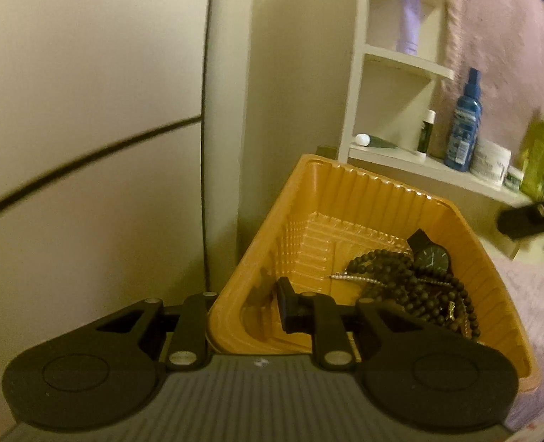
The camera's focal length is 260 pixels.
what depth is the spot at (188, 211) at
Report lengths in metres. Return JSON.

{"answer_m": 0.41}

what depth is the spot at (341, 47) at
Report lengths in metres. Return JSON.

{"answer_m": 0.33}

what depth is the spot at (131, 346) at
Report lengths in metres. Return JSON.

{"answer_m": 0.06}

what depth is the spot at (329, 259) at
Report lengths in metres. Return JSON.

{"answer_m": 0.26}

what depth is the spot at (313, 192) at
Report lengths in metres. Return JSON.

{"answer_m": 0.31}

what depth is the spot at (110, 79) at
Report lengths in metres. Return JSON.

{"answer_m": 0.19}

